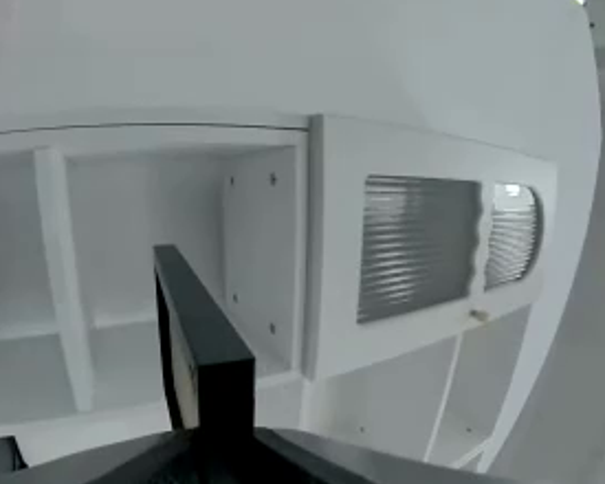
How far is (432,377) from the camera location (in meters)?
0.59

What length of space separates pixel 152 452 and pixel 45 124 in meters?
0.26

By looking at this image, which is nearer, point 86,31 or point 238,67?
point 86,31

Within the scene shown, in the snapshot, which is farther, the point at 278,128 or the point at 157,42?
the point at 157,42

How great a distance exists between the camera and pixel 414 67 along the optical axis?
30.11 inches

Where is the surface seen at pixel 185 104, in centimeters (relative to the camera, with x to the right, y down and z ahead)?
(-18.2, -22.8, 49.9)

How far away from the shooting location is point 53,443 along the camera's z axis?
0.41m

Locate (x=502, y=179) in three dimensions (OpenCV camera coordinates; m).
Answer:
(0.327, -0.103, 0.522)

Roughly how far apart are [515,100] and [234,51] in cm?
99.5

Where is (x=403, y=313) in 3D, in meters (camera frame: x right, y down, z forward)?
(0.136, 0.093, 0.439)

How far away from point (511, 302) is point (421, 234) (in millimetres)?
310

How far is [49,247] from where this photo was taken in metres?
0.22

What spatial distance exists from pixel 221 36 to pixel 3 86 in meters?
0.36

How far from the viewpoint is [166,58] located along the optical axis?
47.3 centimetres

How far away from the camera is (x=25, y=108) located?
1.201 feet

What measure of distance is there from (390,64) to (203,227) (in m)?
0.56

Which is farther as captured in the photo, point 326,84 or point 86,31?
point 326,84

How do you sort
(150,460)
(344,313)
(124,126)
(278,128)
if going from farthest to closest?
(344,313), (278,128), (124,126), (150,460)

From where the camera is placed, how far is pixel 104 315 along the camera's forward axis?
44.6cm

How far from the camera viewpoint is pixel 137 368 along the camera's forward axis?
0.34 meters

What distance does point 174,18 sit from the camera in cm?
47.1

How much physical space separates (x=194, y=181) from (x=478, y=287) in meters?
0.48

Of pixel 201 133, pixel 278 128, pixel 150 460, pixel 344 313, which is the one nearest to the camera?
pixel 150 460
